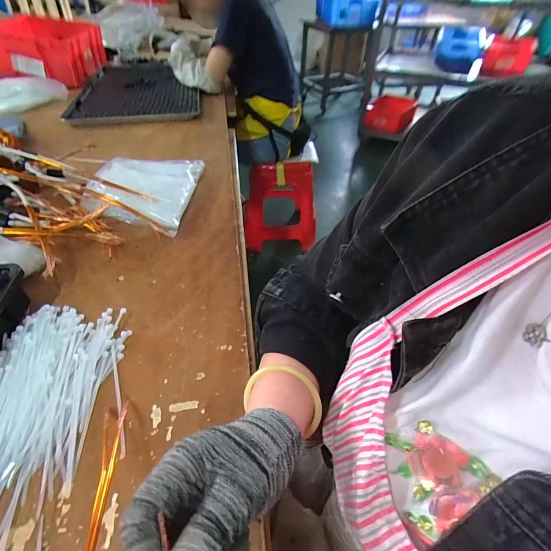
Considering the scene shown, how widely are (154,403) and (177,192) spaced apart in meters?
0.409

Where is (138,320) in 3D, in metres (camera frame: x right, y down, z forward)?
(-0.192, 0.063, 0.436)

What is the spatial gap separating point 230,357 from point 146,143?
72.7 cm

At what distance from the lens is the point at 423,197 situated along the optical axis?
0.201 m

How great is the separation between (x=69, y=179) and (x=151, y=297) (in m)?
0.352

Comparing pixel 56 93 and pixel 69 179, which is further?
pixel 56 93

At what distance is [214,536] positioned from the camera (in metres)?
0.157

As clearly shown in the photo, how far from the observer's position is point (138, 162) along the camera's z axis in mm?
676

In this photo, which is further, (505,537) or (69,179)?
(69,179)

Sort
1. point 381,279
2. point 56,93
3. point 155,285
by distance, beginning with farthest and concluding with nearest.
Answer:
1. point 56,93
2. point 155,285
3. point 381,279

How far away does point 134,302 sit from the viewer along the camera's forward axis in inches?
18.13

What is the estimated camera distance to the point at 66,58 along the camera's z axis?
3.549ft

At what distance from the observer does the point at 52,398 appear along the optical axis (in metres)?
0.350

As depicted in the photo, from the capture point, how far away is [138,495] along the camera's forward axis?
0.167 metres

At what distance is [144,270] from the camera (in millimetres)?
506

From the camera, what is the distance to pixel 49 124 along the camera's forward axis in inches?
34.11

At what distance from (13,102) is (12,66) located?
0.215 m

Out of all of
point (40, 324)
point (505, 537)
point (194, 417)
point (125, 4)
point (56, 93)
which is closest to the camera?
point (505, 537)

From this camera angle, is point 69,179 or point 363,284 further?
point 69,179

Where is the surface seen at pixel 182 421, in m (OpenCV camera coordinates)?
(-0.104, 0.163, 0.348)

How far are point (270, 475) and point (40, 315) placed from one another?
387 millimetres

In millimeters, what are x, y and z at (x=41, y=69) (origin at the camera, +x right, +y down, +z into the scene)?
(-768, -676, 1025)

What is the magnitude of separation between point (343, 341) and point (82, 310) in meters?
0.367
